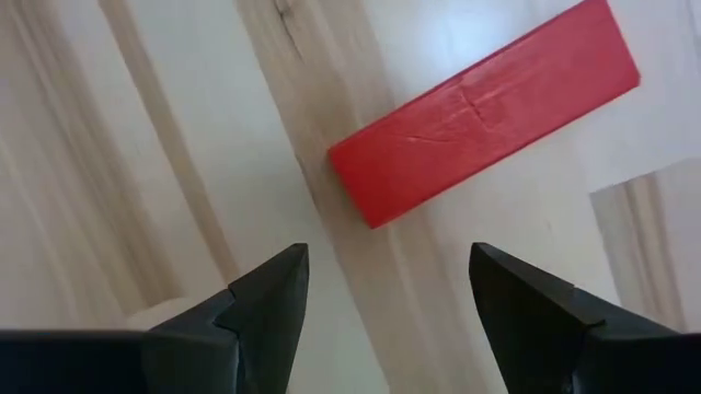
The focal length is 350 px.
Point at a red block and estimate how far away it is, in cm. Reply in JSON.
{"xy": [563, 70], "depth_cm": 10.0}
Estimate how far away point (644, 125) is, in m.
0.12
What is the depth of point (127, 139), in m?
0.13
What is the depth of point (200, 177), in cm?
12.8
